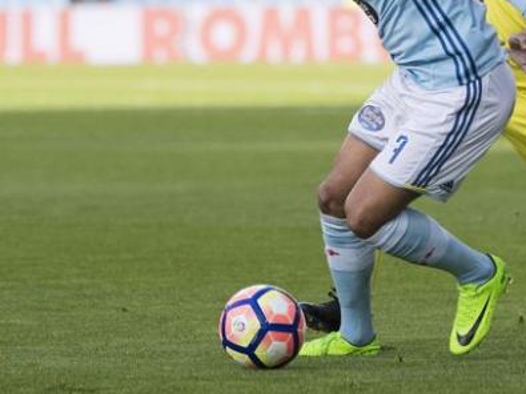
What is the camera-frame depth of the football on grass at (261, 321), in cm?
1409.4
